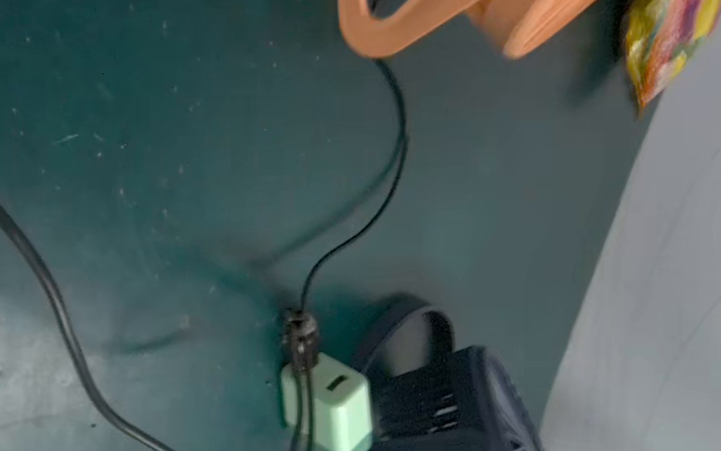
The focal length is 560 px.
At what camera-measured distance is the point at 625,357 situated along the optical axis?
0.79 metres

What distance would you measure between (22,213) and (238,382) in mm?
138

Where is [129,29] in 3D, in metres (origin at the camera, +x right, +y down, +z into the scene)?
(-0.071, -0.057, 0.167)

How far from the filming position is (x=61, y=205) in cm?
15.9

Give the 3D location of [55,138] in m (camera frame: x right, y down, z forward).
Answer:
(-0.090, -0.026, 0.153)

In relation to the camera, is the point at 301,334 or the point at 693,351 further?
the point at 693,351

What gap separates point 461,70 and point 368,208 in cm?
9.1

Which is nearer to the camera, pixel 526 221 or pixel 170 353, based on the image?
pixel 170 353

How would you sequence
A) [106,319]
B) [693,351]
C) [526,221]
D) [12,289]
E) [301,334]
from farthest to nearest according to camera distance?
[693,351], [526,221], [301,334], [106,319], [12,289]

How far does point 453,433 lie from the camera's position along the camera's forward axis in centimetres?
31.2

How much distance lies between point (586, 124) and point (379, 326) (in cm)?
27.1

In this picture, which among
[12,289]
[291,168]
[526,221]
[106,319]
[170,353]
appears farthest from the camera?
[526,221]

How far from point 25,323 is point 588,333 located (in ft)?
2.52

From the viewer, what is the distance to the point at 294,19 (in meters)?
0.23

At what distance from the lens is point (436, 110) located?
33.1 cm

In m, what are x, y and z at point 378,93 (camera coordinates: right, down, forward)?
(0.005, -0.057, 0.284)

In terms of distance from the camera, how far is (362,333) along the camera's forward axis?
340 millimetres

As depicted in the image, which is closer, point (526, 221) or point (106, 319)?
point (106, 319)

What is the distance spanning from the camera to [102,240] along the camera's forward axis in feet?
0.58

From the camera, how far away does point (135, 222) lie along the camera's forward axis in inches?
7.27

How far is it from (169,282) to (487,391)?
0.21 meters

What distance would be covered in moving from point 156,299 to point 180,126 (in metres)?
0.06

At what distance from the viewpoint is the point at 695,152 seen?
0.76 metres
